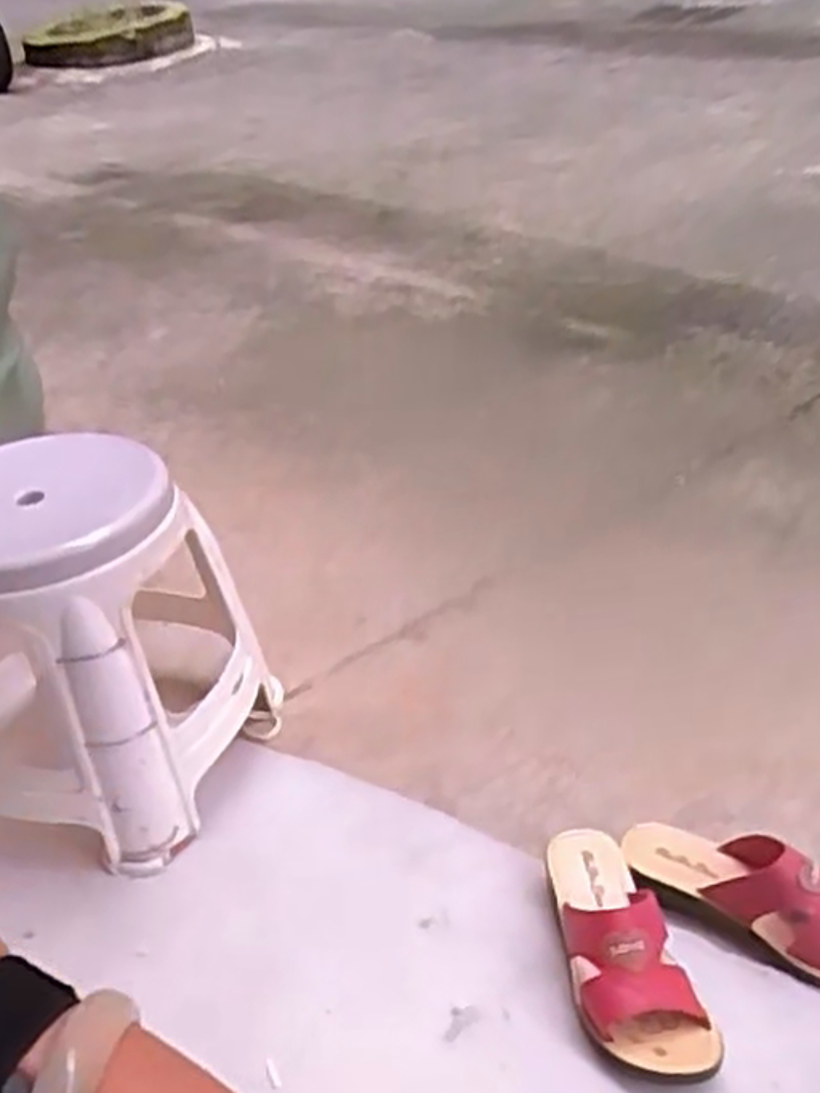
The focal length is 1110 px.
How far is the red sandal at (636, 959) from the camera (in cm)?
85.0
